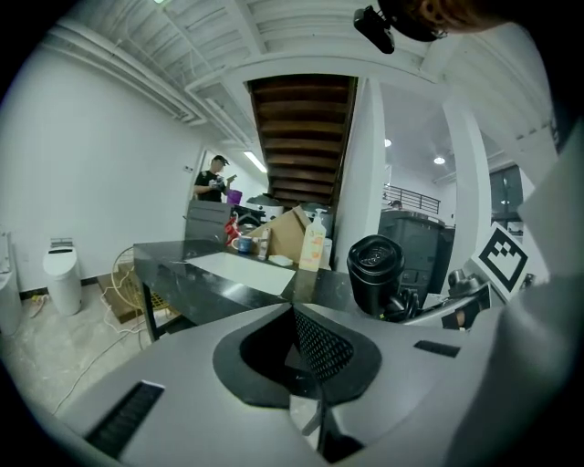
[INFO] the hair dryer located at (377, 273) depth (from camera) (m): 0.14
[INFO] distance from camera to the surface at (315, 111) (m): 1.42
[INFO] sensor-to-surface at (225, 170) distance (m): 2.97
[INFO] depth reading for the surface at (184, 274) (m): 0.35
